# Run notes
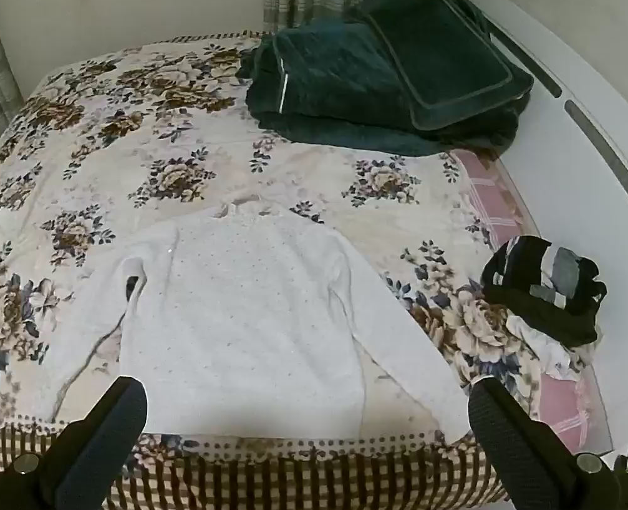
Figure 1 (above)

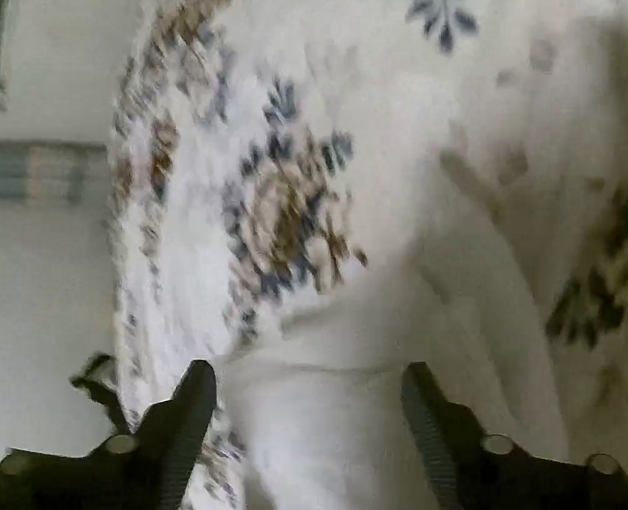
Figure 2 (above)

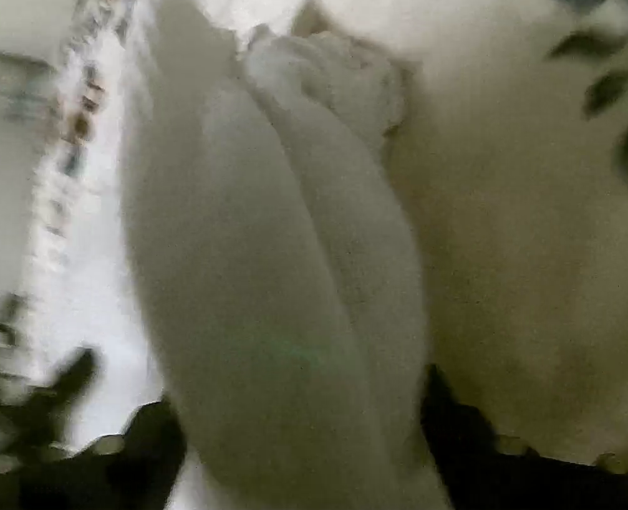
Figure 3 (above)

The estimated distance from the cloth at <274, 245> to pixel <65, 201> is 0.517 m.
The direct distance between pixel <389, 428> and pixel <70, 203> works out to 0.514 m.
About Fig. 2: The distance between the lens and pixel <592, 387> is 0.168 m.
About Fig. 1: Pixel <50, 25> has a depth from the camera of 1.306 m.
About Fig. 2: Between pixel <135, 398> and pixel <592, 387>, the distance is 0.970 m.
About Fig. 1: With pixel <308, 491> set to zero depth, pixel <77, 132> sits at 0.481 m.
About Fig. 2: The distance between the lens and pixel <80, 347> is 1.776 m.
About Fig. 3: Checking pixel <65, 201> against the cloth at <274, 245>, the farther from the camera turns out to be pixel <65, 201>.
